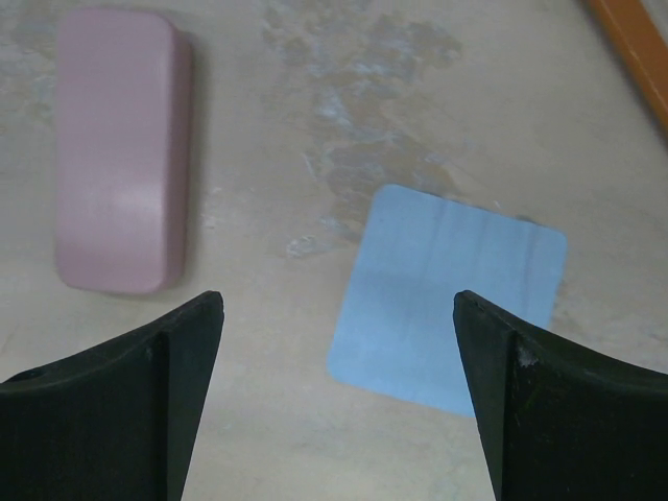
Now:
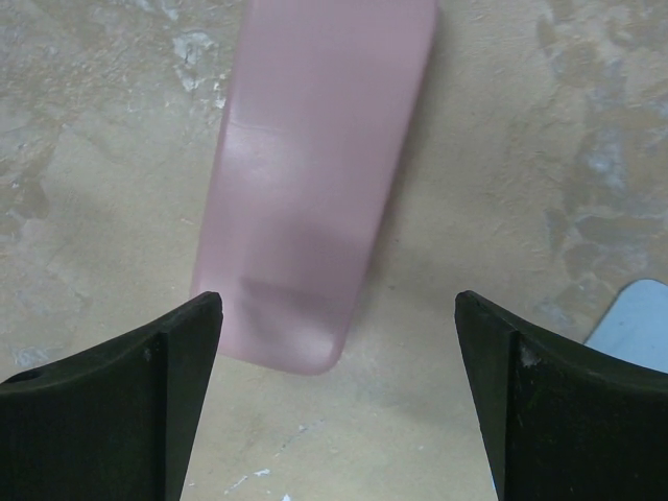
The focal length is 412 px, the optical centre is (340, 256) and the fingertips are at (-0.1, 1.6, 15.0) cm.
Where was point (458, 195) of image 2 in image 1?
[240, 152]
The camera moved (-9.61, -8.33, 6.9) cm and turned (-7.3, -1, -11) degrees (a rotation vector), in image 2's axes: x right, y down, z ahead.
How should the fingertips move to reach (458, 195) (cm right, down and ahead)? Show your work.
Match in image 1: (240, 152)
Lens distortion: small
With the camera's turn undone = (240, 152) rotated by (7.3, 1, 11) degrees = (271, 77)
Disparity in x = 271 - 458 = -187 px
Pixels from centre = 271 - 340 = -69 px
Depth = (focal length * move right - pixels from centre * move ahead) / disparity = (412 * (-9.61) - (-69) * 6.9) / (-187) = (-3959.32 - (-476.1)) / (-187) = -3483.22 / (-187) = 18.6 cm
Right of the camera = (x - centre x) * depth / focal length = (458 - 340) * 18.6 / 412 = 5.3 cm
Down from the camera = (y - centre y) * depth / focal length = (195 - 256) * 18.6 / 412 = -2.8 cm
From the fingertips = (right, down, depth) - fingertips = (5.3, -2.8, 18.6) - (-0.1, 1.6, 15.0) = (5.4, -4.4, 3.6) cm
Between the fingers? no
